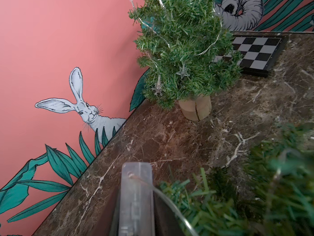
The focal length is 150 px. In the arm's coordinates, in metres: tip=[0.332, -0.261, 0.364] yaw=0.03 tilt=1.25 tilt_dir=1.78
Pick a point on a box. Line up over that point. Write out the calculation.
Box: at (135, 201)
Going straight down, the gripper lands at: (136, 193)
Gap right in the picture ≈ 0.009 m
Gap up in the picture ≈ -0.008 m
Picture right, in the arm's axes = (cos(yaw), sin(yaw)) = (cos(0.03), sin(0.03)) = (1.000, 0.030)
Picture up, in the arm's axes = (-sin(yaw), cos(yaw)) = (-0.030, 1.000)
Move = gap right * picture right + gap up * picture up = 0.009 * (1.000, 0.030) + (-0.008) * (-0.030, 1.000) = (0.009, -0.008) m
New position = tip + move = (0.332, -0.261) + (0.009, -0.008) = (0.341, -0.269) m
Distance to move = sqrt(0.009^2 + (-0.008)^2) = 0.012 m
Lined up before moving (within 0.02 m)? 0.012 < 0.02, so yes
